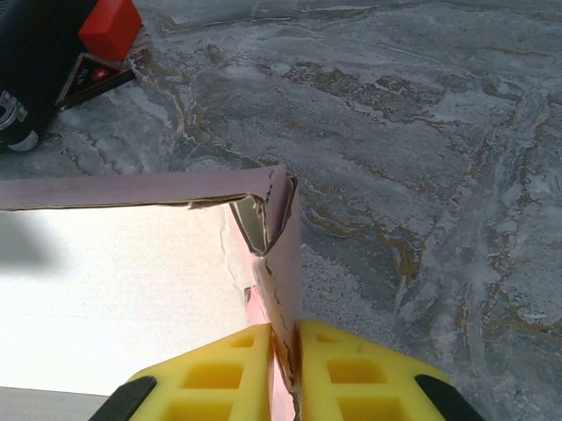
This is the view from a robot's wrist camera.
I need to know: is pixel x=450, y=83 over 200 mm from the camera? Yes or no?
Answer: yes
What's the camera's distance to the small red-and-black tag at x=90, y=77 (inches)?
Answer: 11.9 in
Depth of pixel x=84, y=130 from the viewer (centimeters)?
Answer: 28.2 cm
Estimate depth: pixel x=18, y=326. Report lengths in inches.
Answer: 5.4 in
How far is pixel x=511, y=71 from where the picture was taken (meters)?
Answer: 0.249 m
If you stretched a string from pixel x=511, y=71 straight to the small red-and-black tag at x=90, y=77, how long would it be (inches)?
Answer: 13.5 in
